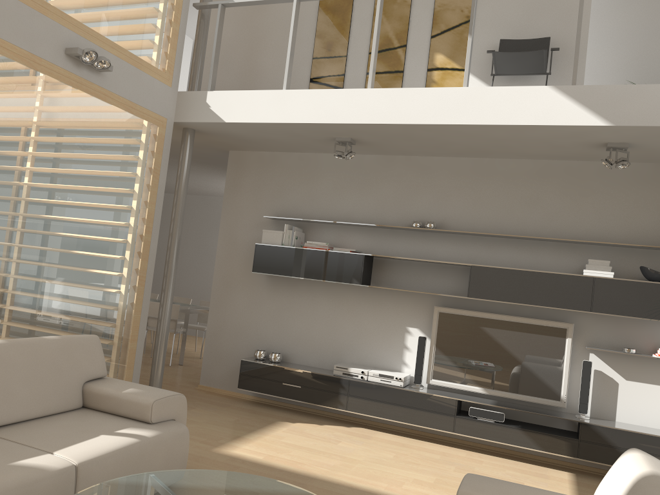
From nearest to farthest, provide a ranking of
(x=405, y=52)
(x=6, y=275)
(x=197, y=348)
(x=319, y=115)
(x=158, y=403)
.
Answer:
1. (x=158, y=403)
2. (x=6, y=275)
3. (x=319, y=115)
4. (x=405, y=52)
5. (x=197, y=348)

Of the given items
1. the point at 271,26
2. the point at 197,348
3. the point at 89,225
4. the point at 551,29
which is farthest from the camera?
the point at 197,348

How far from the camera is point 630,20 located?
6.14 m

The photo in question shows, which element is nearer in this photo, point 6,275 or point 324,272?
point 6,275

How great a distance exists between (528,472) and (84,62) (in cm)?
476

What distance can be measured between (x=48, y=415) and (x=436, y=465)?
2.89m

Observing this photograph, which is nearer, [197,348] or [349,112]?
[349,112]

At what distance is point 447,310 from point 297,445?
1844 millimetres

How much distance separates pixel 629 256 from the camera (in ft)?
16.2

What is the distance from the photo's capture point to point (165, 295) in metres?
5.56

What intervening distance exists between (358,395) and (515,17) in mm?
3917

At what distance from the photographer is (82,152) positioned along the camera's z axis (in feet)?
14.7

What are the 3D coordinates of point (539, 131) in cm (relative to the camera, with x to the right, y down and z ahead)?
(162, -90, 443)

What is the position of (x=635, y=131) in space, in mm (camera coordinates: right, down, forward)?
(2211, -843, 4142)

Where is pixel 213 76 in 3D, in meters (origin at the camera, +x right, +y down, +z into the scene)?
(-1.11, -1.63, 5.45)

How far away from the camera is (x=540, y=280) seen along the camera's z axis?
193 inches

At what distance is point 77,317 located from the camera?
4576 millimetres

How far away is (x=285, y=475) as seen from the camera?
3953 millimetres

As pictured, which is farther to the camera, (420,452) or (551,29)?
(551,29)

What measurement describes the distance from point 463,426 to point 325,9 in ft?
14.8

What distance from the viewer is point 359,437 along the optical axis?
514cm

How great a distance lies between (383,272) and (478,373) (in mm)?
1323

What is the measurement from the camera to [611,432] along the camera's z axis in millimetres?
4605
